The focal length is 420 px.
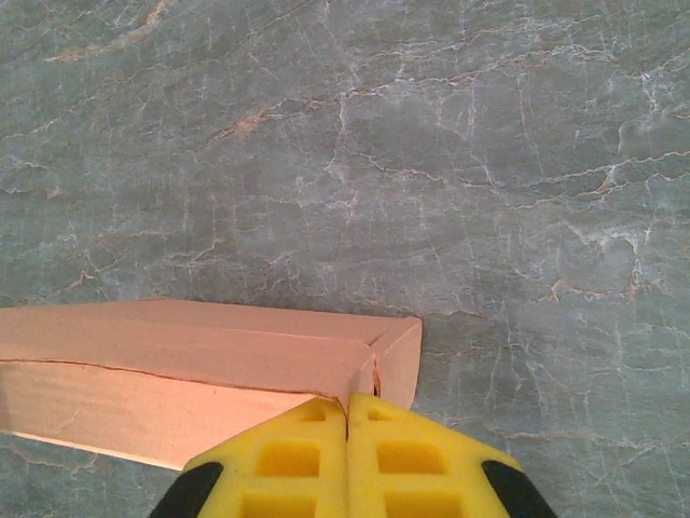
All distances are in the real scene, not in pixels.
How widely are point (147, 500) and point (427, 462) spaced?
9.93 inches

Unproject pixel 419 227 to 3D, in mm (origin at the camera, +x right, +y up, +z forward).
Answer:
(36, 14, 216)

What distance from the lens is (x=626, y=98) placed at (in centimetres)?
19.1

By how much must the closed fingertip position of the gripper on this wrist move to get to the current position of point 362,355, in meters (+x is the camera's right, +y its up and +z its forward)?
(0.003, 0.008, 0.021)

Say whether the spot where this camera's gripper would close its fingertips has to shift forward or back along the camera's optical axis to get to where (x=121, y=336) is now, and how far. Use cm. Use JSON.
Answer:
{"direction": "forward", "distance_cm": 4.3}

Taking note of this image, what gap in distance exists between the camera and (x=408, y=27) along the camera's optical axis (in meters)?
0.227

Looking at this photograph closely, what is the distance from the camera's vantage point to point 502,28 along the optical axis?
0.693 ft

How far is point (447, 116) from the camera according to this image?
0.216m

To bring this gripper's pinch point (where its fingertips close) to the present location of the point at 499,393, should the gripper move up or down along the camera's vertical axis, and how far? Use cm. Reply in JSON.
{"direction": "down", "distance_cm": 3.0}

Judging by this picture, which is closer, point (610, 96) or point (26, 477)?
point (610, 96)

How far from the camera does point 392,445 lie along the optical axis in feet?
0.234

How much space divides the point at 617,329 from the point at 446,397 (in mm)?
82

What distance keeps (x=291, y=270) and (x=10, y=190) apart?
241mm

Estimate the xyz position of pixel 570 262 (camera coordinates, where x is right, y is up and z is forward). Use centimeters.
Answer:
(10.2, -0.3, 19.3)

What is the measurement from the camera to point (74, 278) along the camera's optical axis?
0.285 meters

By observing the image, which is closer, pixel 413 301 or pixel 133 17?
pixel 413 301

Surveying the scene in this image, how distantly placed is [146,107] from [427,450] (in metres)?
0.287

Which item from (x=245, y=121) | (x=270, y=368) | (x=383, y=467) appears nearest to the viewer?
(x=383, y=467)

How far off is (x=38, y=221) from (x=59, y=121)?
0.244 feet

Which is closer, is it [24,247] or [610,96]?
[610,96]

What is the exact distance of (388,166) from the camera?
22.4 cm

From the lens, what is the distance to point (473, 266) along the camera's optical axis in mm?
206

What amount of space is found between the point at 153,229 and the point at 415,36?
195 millimetres

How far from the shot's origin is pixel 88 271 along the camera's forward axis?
28.2cm

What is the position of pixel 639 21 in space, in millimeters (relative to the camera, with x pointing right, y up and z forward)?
(134, 108, 193)

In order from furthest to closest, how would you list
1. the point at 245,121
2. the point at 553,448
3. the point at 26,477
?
the point at 26,477, the point at 245,121, the point at 553,448

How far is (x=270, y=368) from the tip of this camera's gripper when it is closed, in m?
0.026
